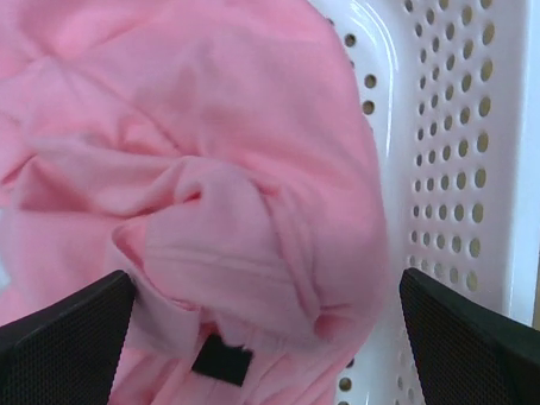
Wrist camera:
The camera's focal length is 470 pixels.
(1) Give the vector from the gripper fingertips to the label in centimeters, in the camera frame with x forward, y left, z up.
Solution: (3.5, 1.8, -3.6)
